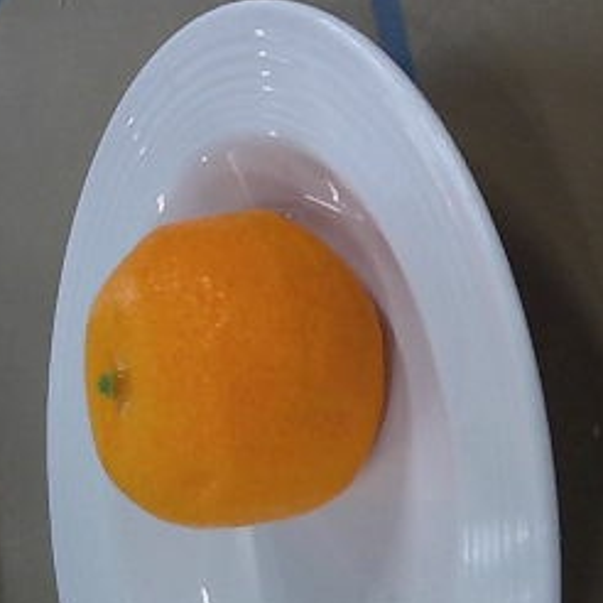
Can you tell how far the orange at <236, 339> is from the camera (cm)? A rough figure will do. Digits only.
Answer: 23
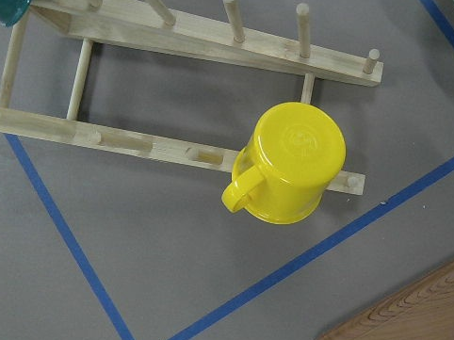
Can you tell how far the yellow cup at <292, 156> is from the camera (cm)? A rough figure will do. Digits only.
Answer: 29
